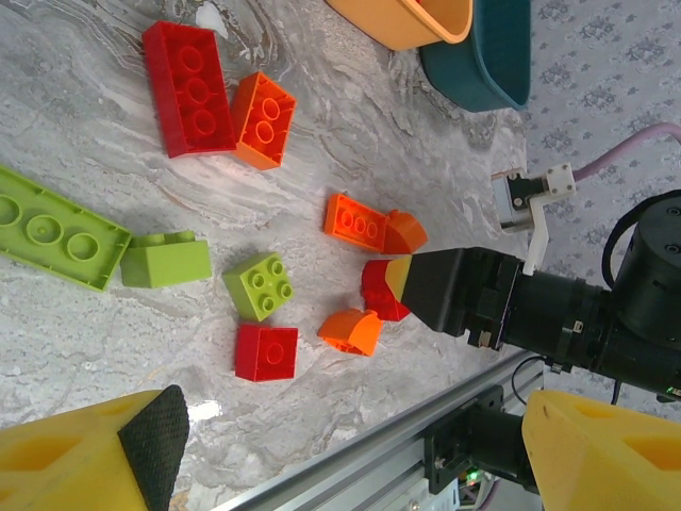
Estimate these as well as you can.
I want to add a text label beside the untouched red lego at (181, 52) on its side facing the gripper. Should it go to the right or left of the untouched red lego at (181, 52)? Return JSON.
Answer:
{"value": "right"}
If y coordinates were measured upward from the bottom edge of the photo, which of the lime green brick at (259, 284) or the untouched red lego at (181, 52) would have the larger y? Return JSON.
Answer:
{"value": "the untouched red lego"}
